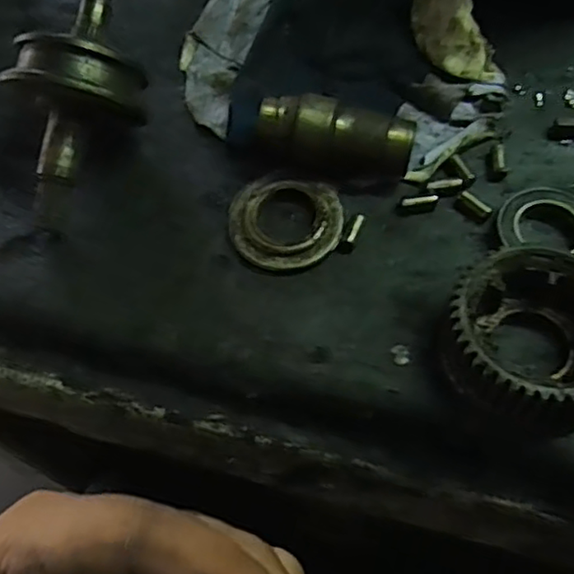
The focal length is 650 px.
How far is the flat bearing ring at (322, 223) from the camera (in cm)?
28.6
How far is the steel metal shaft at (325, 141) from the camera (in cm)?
28.6
